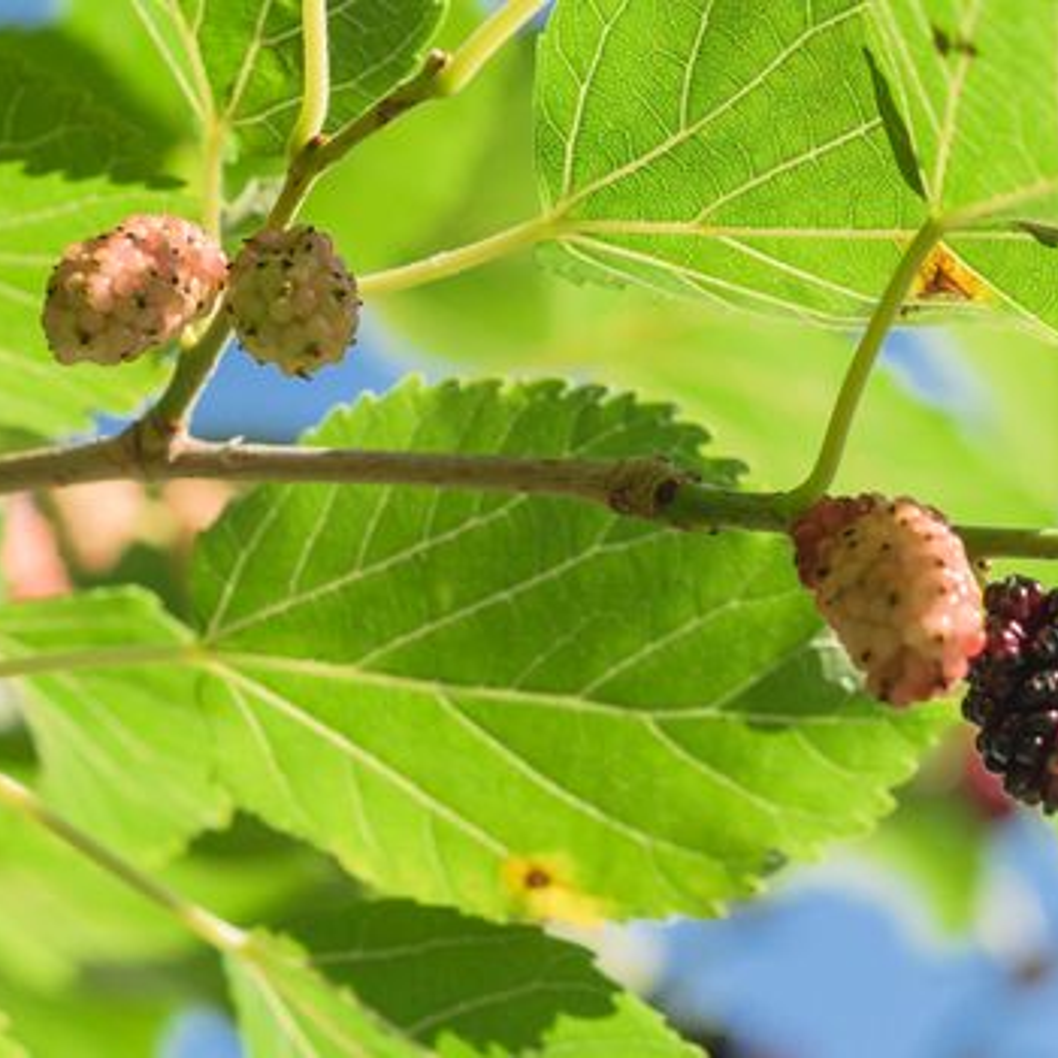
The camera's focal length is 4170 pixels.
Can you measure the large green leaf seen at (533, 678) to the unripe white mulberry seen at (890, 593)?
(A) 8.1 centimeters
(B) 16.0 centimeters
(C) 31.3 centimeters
(A) 8.1 centimeters
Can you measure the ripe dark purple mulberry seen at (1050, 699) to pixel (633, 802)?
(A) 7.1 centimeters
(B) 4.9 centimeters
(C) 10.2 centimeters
(A) 7.1 centimeters
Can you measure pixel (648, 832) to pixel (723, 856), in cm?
0.8 centimeters
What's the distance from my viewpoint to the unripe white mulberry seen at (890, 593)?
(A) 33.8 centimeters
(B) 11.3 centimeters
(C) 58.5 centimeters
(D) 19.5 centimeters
(A) 33.8 centimeters
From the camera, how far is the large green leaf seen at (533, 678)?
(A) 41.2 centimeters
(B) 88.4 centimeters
(A) 41.2 centimeters
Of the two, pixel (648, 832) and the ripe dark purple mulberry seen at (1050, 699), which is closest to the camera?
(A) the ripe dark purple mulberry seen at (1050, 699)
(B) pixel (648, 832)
(A) the ripe dark purple mulberry seen at (1050, 699)
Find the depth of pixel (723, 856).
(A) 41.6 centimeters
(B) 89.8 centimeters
(A) 41.6 centimeters
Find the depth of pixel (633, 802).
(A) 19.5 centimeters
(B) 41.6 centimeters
(B) 41.6 centimeters
